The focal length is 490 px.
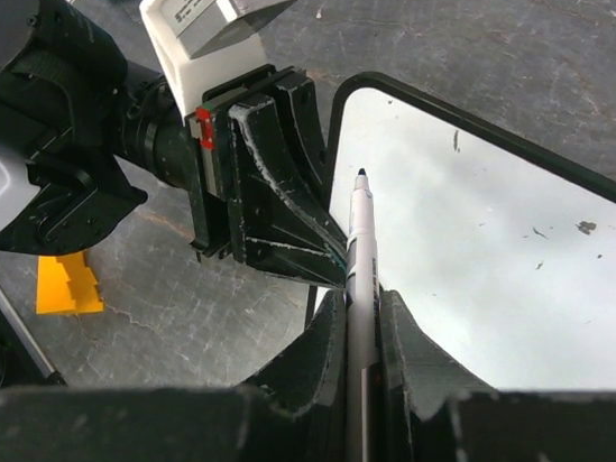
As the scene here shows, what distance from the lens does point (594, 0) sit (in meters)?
0.34

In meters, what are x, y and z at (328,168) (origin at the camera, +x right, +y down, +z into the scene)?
(0.011, -0.030, 0.240)

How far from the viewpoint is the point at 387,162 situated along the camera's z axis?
0.699ft

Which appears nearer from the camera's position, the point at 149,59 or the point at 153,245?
the point at 153,245

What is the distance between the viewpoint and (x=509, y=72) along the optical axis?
352 millimetres

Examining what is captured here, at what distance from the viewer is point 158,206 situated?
0.44 metres

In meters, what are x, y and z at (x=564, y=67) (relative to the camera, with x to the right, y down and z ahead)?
(0.189, -0.121, 0.337)

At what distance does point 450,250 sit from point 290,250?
3.75 inches

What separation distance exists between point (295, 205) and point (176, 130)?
0.08 metres

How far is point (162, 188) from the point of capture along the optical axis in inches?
17.41

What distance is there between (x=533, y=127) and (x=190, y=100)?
24.3 cm

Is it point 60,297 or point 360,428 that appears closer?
point 360,428

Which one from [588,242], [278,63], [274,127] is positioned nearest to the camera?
[588,242]

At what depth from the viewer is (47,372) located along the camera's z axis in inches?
17.52

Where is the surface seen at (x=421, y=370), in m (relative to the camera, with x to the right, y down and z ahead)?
(0.020, 0.025, 0.083)

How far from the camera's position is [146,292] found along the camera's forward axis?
42.5cm

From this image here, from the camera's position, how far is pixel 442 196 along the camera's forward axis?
0.20m

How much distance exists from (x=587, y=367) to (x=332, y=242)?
0.438 feet

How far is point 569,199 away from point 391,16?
0.29m

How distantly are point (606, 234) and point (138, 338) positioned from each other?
36.6cm

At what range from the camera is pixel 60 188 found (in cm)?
28.2

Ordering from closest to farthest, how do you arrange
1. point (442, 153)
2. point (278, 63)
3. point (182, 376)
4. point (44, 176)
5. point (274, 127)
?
1. point (442, 153)
2. point (274, 127)
3. point (44, 176)
4. point (182, 376)
5. point (278, 63)

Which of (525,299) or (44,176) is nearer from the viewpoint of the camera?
(525,299)
